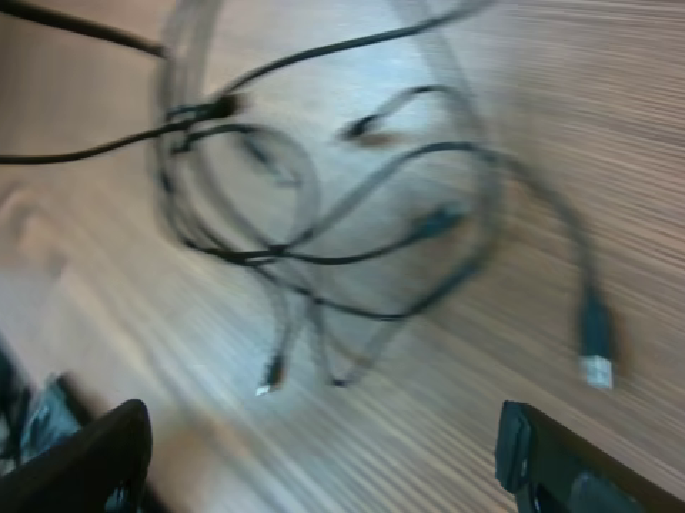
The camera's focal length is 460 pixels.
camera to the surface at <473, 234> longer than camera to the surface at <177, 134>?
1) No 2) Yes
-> 1)
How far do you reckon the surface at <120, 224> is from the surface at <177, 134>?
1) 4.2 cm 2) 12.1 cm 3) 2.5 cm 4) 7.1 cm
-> 2)
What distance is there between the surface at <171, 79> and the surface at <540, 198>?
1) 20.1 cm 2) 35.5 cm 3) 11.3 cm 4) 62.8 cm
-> 2)
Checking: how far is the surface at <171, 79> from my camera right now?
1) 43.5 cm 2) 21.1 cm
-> 1)
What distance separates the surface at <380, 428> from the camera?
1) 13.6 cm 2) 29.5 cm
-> 2)
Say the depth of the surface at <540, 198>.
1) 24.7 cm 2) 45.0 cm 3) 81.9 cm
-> 1)
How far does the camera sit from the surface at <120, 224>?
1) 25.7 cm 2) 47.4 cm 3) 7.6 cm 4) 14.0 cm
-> 2)
